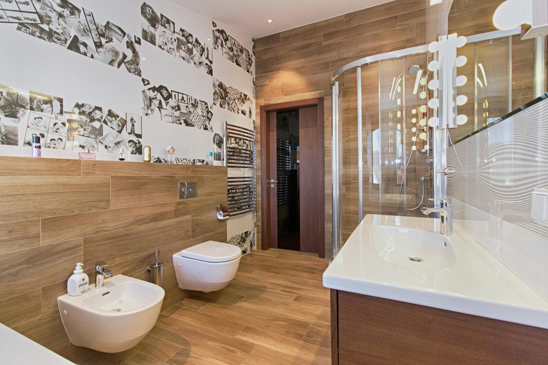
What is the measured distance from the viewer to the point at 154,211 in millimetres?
2090

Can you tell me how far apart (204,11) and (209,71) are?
60cm

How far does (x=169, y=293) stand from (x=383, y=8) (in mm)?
3644

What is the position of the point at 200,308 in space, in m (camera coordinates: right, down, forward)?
(-0.62, 1.06, 2.17)

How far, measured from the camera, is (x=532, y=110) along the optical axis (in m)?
0.62

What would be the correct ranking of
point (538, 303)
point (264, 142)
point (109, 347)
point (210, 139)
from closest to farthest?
point (538, 303) < point (109, 347) < point (210, 139) < point (264, 142)

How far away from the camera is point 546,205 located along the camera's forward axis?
546 mm

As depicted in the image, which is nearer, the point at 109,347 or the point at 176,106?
the point at 109,347

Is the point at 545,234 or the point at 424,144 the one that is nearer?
the point at 545,234

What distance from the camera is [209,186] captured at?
8.84 ft

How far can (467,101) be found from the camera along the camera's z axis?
1118 mm

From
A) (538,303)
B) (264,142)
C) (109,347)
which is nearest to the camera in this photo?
(538,303)

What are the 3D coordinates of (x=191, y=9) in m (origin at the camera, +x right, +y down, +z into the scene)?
(-0.84, -1.77, 2.64)

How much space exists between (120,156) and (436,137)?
2479 mm

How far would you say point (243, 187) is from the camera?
3.34m

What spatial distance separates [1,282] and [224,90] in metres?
2.53

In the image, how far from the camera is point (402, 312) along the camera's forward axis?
0.63 m

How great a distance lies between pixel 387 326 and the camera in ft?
2.11

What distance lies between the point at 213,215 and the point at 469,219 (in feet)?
7.28

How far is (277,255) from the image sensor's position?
3473mm

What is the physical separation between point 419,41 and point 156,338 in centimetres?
361

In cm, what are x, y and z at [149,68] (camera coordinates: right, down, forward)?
(-104, -95, 216)

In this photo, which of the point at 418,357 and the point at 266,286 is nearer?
the point at 418,357
